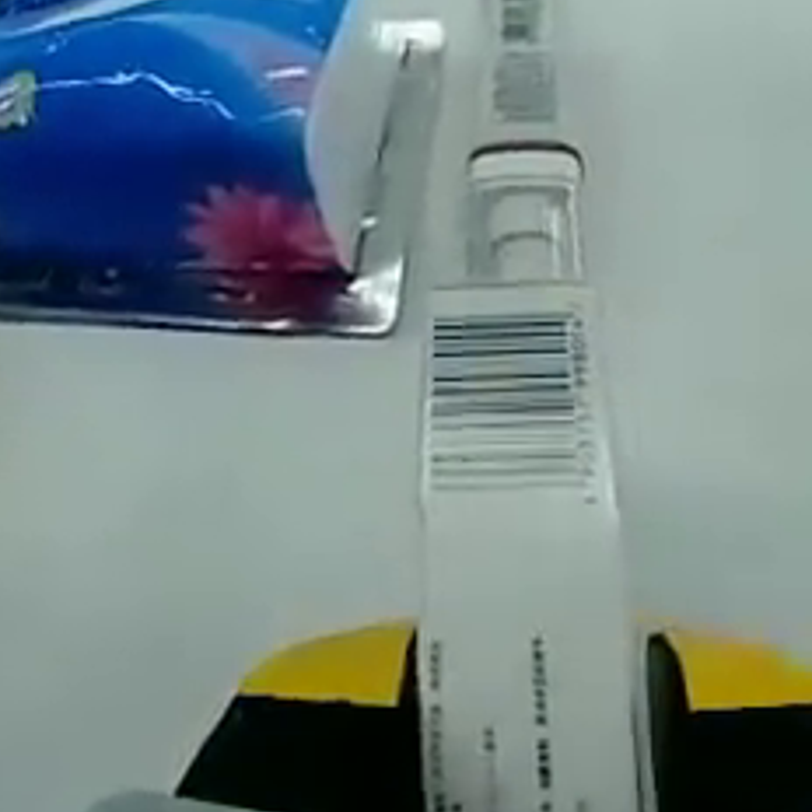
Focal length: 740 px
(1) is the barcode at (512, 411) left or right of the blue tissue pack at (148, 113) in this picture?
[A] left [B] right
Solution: [B]
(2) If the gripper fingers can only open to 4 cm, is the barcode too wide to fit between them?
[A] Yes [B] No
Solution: [B]
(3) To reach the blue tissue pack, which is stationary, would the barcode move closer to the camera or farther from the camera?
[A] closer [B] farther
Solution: [B]
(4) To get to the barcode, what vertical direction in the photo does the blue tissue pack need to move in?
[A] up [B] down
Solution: [B]
